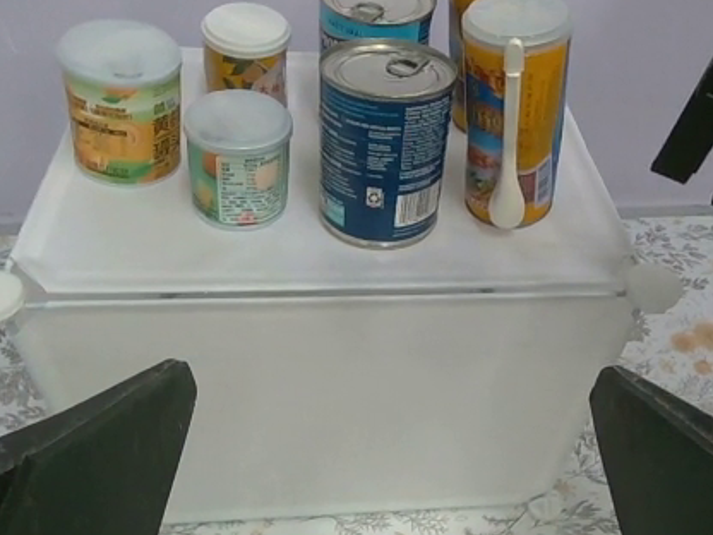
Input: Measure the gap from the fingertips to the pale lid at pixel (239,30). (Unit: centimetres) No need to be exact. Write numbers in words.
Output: forty-two centimetres
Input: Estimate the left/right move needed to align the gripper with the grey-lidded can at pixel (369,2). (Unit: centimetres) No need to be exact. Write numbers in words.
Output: left: two centimetres
